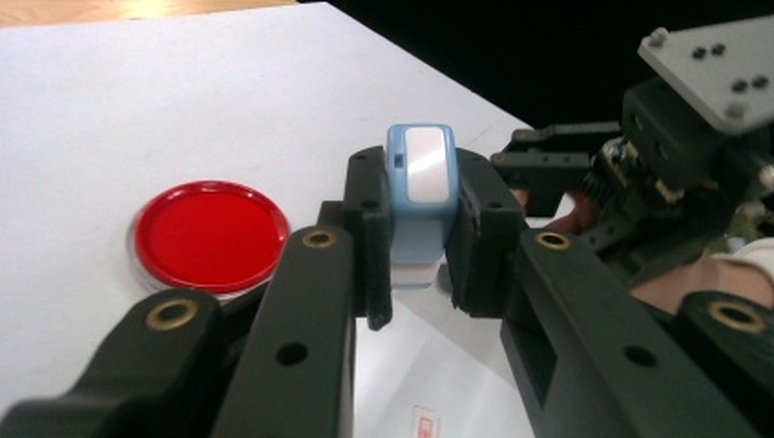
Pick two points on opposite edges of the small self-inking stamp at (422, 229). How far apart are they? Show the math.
Actual size ~ 4.7 cm
Edges: (422, 125), (422, 287)
Apparent size = 287 - 125 = 162 px
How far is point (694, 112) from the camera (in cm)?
15.9
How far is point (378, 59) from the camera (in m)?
0.47
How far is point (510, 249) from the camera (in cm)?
8.6
